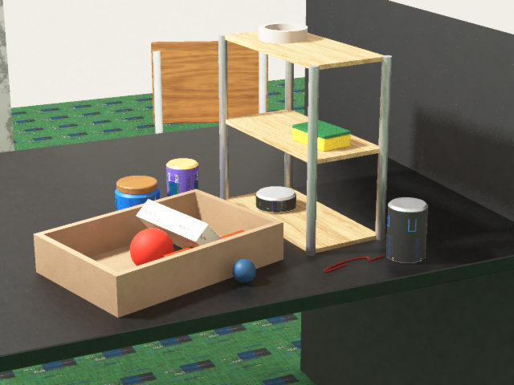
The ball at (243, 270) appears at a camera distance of 1.91 metres.
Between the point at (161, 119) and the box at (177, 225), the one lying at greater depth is the point at (161, 119).
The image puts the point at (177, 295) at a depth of 1.88 metres.
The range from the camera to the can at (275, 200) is 2.24 metres.
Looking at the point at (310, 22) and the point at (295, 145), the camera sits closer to the point at (295, 145).
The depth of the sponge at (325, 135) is 2.05 metres.
